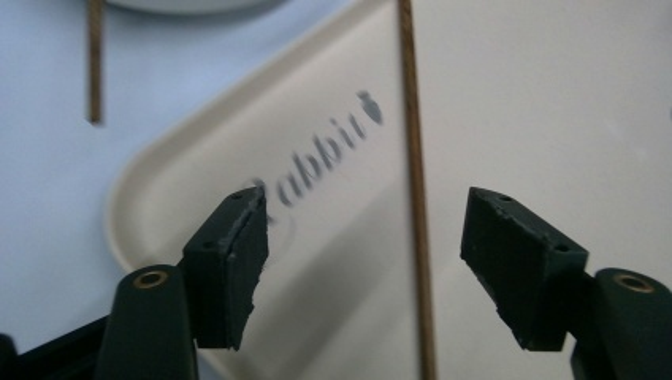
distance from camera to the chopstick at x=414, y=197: 16 cm.
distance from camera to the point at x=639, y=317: 6 cm.
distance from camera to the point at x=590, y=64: 21 cm.
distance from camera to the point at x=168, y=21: 18 cm.
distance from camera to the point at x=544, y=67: 21 cm.
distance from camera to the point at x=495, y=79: 20 cm.
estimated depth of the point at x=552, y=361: 14 cm.
